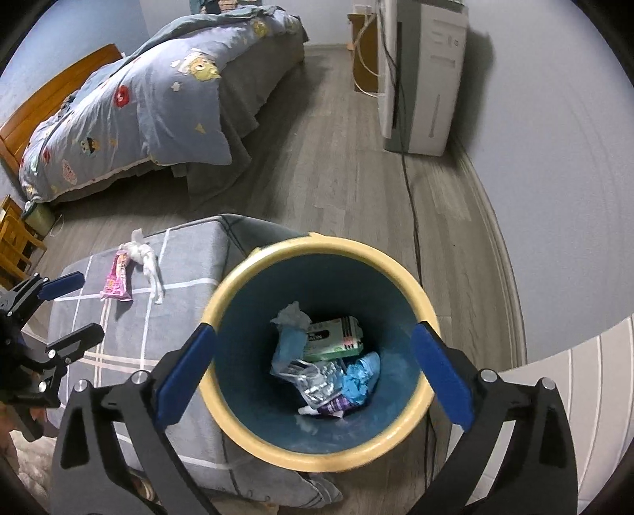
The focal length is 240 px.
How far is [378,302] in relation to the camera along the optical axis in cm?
32.5

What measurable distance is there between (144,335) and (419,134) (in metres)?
0.926

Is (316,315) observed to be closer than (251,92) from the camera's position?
Yes

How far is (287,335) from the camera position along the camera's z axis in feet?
1.254

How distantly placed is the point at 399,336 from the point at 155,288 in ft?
1.216

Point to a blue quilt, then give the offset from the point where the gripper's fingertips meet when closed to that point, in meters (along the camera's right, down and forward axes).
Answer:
(151, 103), offset (-0.437, -0.454, 0.310)

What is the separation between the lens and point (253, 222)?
0.442 m

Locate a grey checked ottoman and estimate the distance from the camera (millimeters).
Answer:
[178,301], 304 millimeters

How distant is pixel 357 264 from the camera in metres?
0.291

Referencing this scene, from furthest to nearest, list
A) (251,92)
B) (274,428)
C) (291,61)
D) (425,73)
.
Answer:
1. (291,61)
2. (251,92)
3. (425,73)
4. (274,428)

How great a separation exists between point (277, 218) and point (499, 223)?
611 mm

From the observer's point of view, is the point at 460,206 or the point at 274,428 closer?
the point at 274,428

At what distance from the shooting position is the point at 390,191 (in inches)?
27.22

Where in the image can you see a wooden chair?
(16, 242)

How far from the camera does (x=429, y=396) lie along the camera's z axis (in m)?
0.186

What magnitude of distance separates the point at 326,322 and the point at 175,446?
0.325 m

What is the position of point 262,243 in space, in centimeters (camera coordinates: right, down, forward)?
(-10.4, -3.3, 48.1)

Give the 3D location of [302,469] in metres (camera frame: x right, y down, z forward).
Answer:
(-0.010, 0.193, 0.162)

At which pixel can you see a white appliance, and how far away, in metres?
(424, 75), 0.519 metres

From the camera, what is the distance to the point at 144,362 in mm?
261

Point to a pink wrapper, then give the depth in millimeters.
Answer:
[115, 279], 322 millimeters

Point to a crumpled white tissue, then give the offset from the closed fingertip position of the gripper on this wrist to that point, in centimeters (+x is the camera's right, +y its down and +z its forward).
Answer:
(149, 260), offset (-26.7, -3.6, 19.8)

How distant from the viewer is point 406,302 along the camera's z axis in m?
0.257
